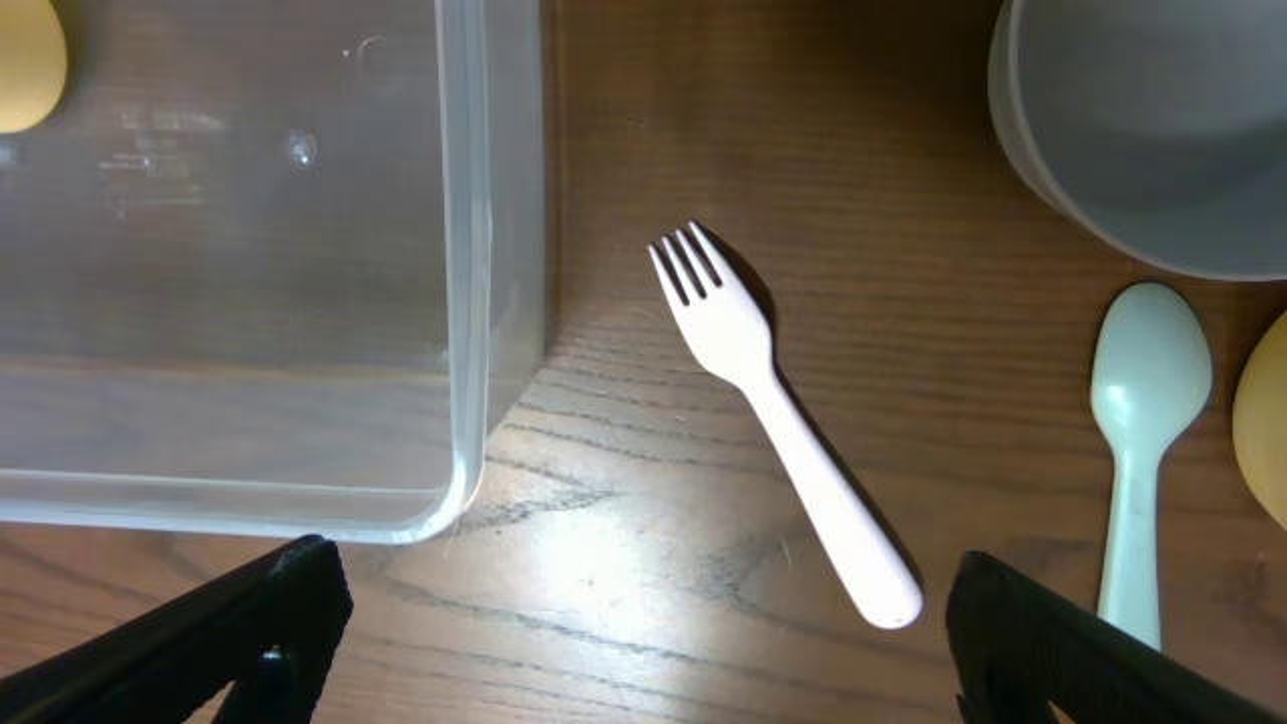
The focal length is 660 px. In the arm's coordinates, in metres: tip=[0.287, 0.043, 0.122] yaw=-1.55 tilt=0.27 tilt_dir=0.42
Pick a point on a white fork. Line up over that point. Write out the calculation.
White fork: at (785, 427)
Spot straight below the gripper: (681, 389)
Offset right in the image ~ 0.036 m
Offset up in the image ~ -0.012 m
Image right, in the arm's axes = (cos(yaw), sin(yaw)) = (cos(-1.55), sin(-1.55)) = (0.021, -1.000)
Image up, in the arm's axes = (-sin(yaw), cos(yaw)) = (1.000, 0.021)
Move = offset right * image right + offset up * image up = 0.036 * (0.021, -1.000) + (-0.012) * (1.000, 0.021) = (-0.011, -0.036) m
New position = tip + move = (0.287, 0.043) + (-0.011, -0.036) = (0.276, 0.007) m
Distance to move = sqrt((-0.011)**2 + (-0.036)**2) = 0.038 m
Lined up before moving (within 0.02 m)? 0.038 >= 0.02, so no
